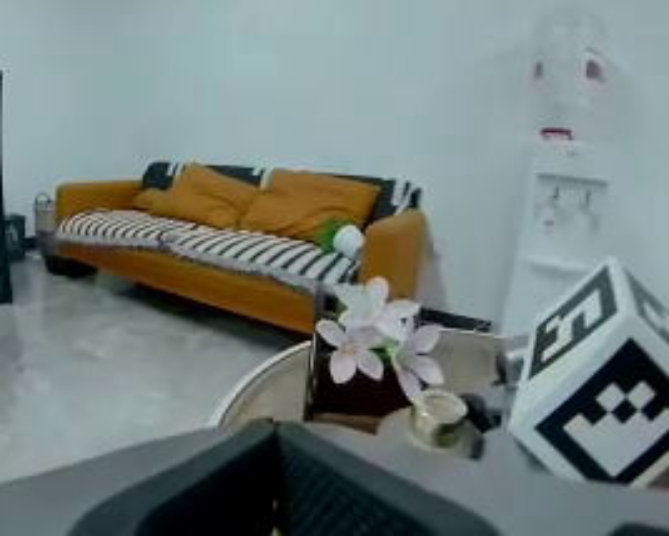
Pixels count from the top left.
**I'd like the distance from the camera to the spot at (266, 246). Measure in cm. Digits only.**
142.2

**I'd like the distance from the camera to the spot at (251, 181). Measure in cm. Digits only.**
189.3

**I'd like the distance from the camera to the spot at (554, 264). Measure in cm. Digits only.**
129.7

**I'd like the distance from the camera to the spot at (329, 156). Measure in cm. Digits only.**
183.1

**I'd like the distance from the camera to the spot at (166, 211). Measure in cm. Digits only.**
179.9

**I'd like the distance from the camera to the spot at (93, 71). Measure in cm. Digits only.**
224.8

